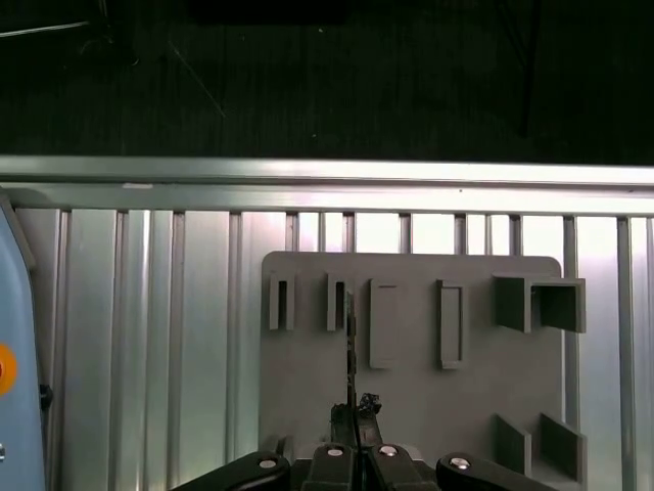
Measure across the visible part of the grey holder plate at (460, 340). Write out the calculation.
True size ≈ 20.7 cm
Edges: (260, 366), (561, 372)
Size in the image = √((561 - 260)² + (372 - 366)²) = 301 px
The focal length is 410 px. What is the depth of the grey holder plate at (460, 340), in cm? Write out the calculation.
Depth = focal length · true size / size in the image = 410 · 20.7 / 301 = 28.2 cm
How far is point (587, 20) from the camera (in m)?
1.110
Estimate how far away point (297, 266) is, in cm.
27.4
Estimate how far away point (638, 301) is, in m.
0.286
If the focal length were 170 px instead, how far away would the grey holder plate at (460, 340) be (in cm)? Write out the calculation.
Depth = focal length · true size / size in the image = 170 · 20.7 / 301 = 11.7 cm
